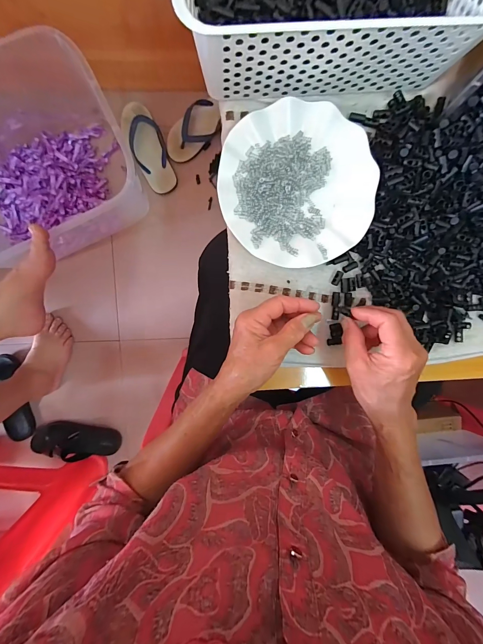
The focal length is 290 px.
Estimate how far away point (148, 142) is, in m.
0.769
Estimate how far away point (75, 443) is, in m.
0.837
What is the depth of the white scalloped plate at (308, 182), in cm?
34.9
